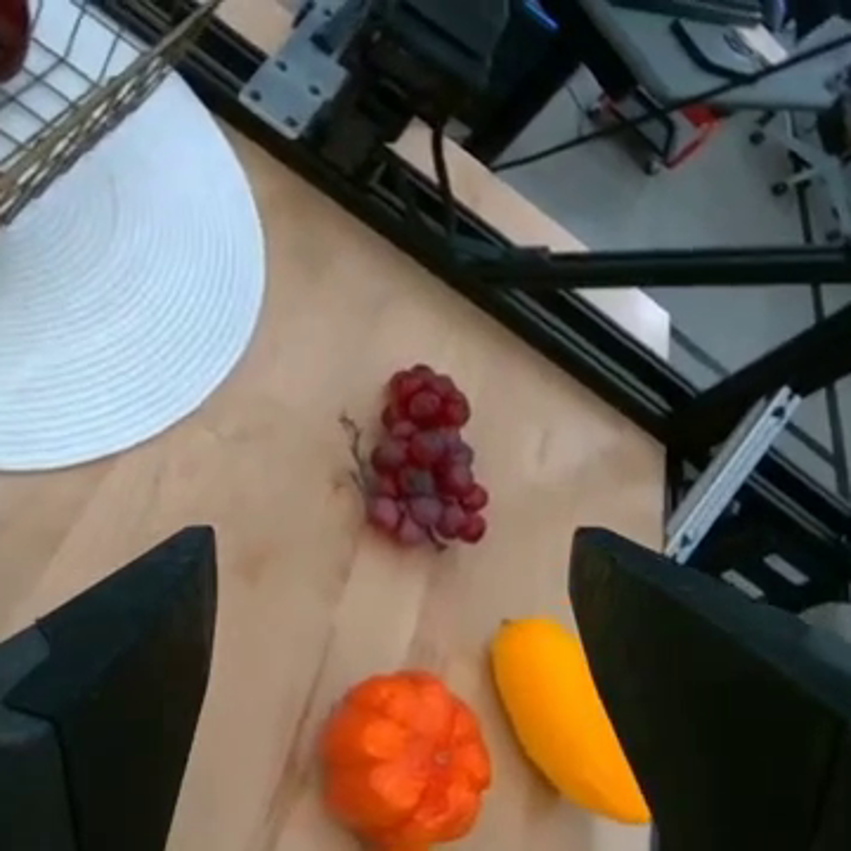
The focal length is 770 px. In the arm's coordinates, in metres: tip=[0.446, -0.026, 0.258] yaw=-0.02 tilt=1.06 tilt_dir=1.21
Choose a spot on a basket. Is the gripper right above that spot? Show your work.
Basket: at (22, 121)
Where the gripper would land: (2, 813)
Error right in the image ≈ -0.078 m (measured in the arm's xy plane; from this camera angle, the point appears right of the landing spot)
Error up in the image ≈ 0.362 m
Image right, in the arm's axes = (cos(yaw), sin(yaw)) = (cos(-0.02), sin(-0.02)) = (1.000, -0.020)
Image up, in the arm's axes = (-sin(yaw), cos(yaw)) = (0.020, 1.000)
Move = error right × image right + error up × image up = -0.078 × (1.000, -0.020) + 0.362 × (0.020, 1.000) = (-0.071, 0.364) m
Goal = tip + move = (0.446, -0.026) + (-0.071, 0.364) = (0.375, 0.338) m
Length of the move = √((-0.071)² + 0.364²) = 0.371 m
Lined up (within 0.02 m)? 0.371 ≥ 0.02, so no
